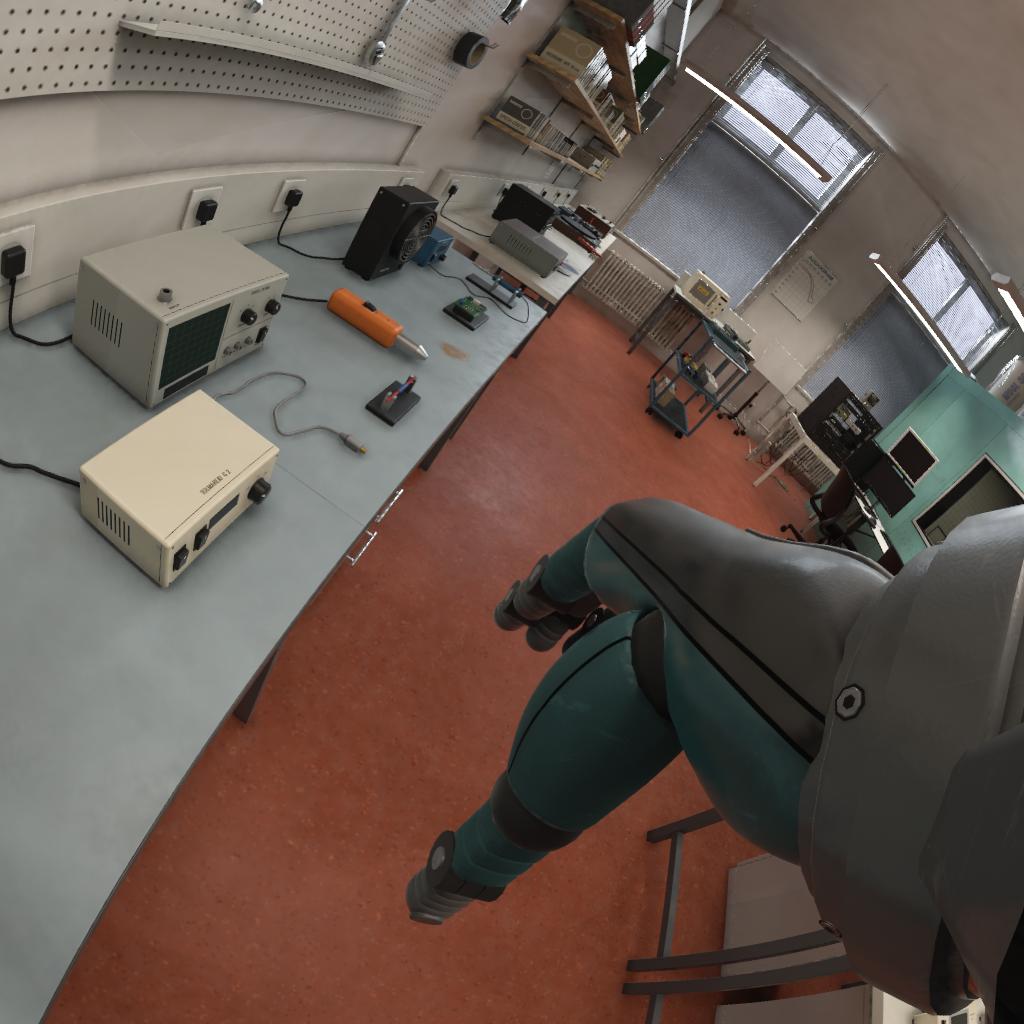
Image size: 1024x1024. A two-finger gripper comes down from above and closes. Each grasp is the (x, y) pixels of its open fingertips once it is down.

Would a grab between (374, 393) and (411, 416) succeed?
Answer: Yes

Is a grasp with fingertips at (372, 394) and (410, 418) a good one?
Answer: Yes

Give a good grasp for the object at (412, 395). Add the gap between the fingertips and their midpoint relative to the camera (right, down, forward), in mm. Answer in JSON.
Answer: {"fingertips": [[372, 393], [412, 418]], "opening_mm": 84, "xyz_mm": [-211, -188, 901]}

